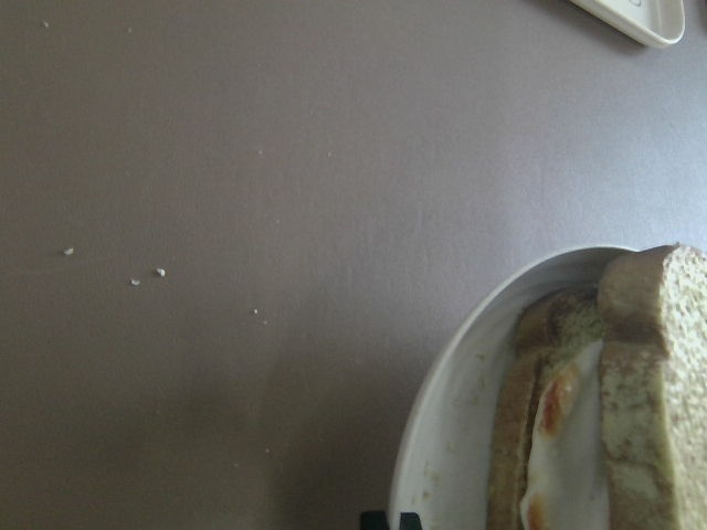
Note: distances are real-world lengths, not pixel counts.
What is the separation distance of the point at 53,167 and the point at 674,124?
0.365 meters

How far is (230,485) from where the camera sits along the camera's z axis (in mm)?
172

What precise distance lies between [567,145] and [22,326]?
271mm

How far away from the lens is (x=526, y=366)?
18.8 cm

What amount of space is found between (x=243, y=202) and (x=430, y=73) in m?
0.121

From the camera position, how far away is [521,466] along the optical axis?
0.570 feet

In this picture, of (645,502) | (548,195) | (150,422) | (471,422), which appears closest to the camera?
(645,502)

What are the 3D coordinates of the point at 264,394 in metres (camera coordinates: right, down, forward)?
(-0.032, 0.045, 0.183)

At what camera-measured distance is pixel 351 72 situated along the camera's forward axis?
0.230m

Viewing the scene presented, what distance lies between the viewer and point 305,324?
19.5 cm

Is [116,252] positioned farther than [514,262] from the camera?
No

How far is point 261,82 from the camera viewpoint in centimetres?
20.8

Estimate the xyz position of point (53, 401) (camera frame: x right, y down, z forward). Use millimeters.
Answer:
(-90, 40, 154)

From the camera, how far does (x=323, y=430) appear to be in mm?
190

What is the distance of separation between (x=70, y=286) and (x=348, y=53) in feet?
0.496

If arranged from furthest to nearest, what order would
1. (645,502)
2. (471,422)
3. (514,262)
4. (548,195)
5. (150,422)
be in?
1. (548,195)
2. (514,262)
3. (471,422)
4. (150,422)
5. (645,502)

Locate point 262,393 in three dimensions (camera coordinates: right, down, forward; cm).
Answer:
(-3.3, 4.5, 18.3)

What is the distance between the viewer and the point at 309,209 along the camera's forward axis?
8.13 inches

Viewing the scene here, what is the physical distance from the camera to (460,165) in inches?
9.77

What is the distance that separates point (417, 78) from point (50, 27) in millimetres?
153

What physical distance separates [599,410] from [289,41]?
0.604ft

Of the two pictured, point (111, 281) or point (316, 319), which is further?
point (316, 319)
